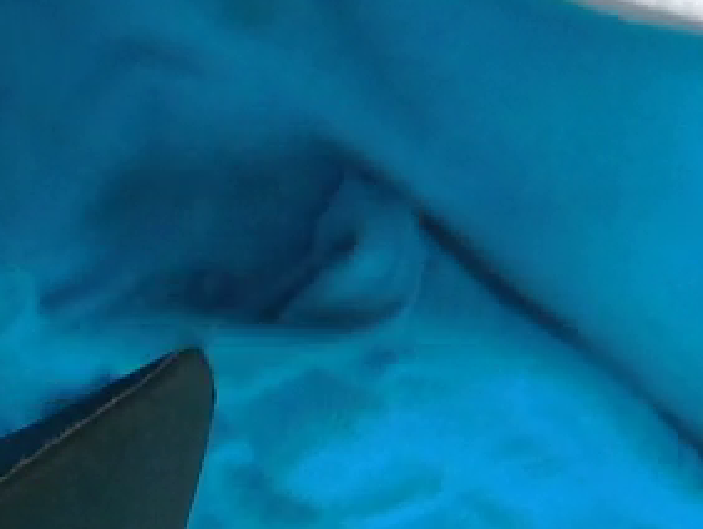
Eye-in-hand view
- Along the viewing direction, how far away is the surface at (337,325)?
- 18.2 cm
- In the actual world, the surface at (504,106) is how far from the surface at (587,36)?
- 1.7 cm
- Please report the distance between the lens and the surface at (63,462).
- 10.7 cm
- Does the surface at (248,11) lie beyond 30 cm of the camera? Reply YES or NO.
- NO
